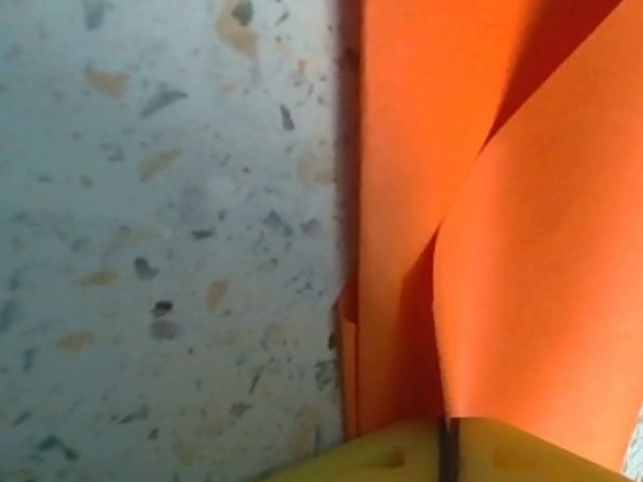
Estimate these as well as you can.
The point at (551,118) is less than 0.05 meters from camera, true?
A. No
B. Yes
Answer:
A.
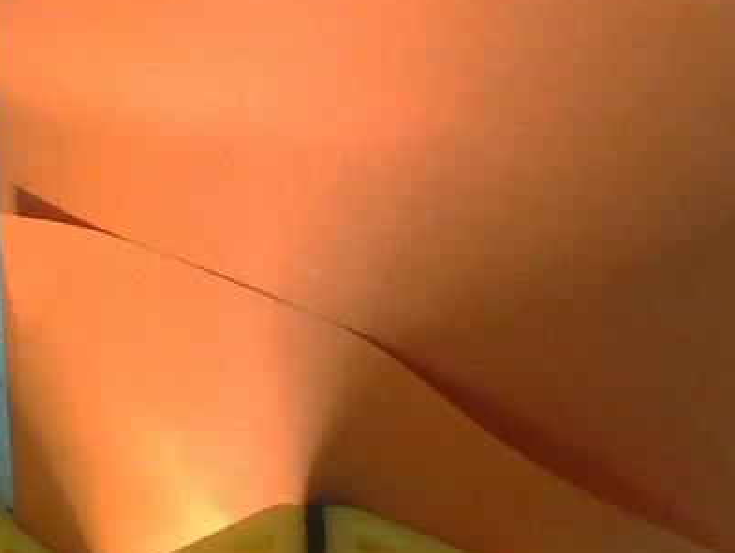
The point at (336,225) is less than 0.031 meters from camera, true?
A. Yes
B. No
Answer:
B.
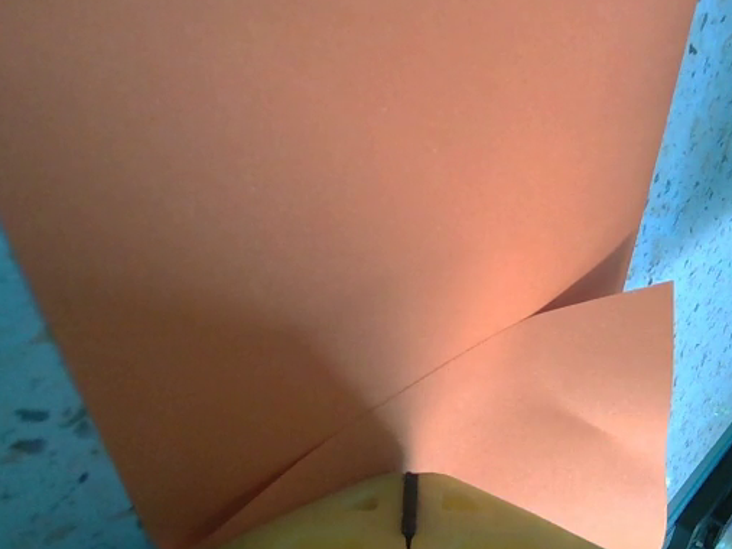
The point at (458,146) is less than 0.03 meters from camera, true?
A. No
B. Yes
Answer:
A.
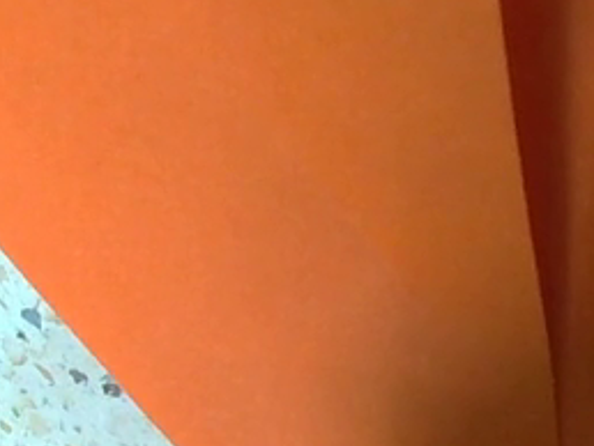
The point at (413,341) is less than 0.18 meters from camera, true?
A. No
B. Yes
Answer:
B.
